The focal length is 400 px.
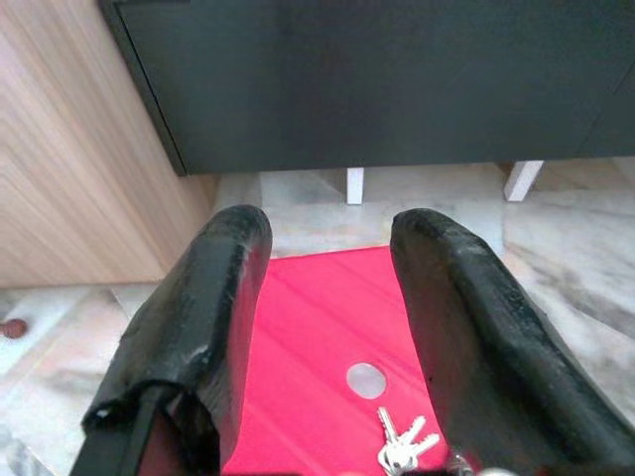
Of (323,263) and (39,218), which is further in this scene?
(39,218)

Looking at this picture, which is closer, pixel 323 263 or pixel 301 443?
pixel 301 443

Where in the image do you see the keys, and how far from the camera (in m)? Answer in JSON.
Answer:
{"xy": [403, 446], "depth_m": 0.295}

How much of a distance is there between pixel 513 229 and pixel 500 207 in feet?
0.237

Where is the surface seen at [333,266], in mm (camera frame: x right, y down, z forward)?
(20, 37, 408)

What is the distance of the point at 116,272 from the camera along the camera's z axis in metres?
0.775

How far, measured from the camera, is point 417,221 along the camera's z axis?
8.8 cm

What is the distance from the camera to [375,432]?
306mm

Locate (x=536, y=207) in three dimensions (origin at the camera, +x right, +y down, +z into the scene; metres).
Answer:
(0.568, -0.057, 1.010)

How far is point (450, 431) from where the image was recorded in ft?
0.229

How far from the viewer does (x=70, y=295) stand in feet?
2.978

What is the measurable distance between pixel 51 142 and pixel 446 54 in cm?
56.2

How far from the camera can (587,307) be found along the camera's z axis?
839mm

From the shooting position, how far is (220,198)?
102.2 centimetres

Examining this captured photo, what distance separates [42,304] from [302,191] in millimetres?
669

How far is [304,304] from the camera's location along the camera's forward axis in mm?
382

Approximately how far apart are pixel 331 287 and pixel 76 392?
0.667 m

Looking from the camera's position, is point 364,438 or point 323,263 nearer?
point 364,438
